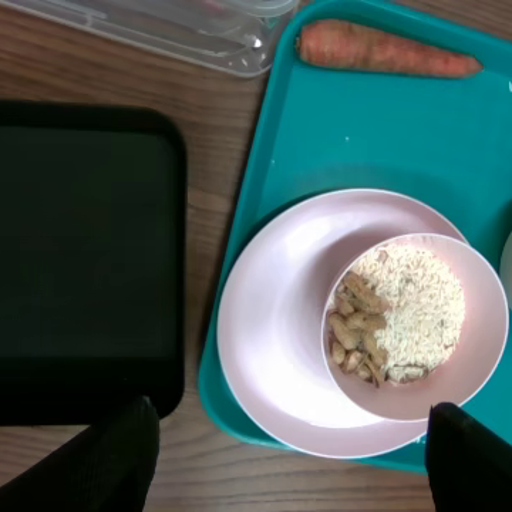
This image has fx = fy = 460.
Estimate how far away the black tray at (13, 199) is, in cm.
28.8
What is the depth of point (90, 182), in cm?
29.1
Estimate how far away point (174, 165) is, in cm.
29.6
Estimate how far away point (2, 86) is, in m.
0.279
